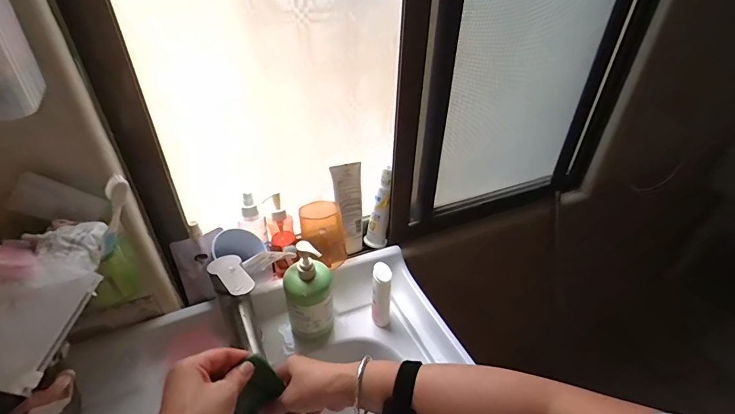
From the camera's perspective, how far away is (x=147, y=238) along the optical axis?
530 mm

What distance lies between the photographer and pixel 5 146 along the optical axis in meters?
0.39

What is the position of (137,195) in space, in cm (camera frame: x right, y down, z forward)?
(-30.3, -1.5, 50.4)

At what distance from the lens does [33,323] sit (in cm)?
33.1

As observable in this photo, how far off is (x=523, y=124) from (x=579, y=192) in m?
0.27

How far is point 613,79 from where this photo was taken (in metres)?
0.82

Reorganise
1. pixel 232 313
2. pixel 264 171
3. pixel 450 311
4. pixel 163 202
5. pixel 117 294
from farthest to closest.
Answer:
1. pixel 450 311
2. pixel 264 171
3. pixel 163 202
4. pixel 232 313
5. pixel 117 294

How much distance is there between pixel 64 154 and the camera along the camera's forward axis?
413 millimetres

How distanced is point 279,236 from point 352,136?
22.0 cm

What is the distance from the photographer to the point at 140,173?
0.54 meters

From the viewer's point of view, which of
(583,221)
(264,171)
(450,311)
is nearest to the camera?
(264,171)

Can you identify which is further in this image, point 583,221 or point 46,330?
point 583,221

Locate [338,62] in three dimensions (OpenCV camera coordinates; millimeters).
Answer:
(-43, -223, 578)

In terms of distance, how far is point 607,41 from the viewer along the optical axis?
0.73 metres

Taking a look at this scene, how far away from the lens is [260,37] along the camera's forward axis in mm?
524

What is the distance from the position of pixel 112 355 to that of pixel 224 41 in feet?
1.57

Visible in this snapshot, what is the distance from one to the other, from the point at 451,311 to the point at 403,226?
326 mm

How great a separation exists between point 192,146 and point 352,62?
27.8 centimetres

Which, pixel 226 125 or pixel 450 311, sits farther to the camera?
pixel 450 311

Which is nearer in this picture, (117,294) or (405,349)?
(117,294)

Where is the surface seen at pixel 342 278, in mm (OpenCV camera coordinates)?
(-44, 130, 682)

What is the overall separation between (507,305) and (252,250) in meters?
0.63

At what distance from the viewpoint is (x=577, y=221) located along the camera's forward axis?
1.07 m
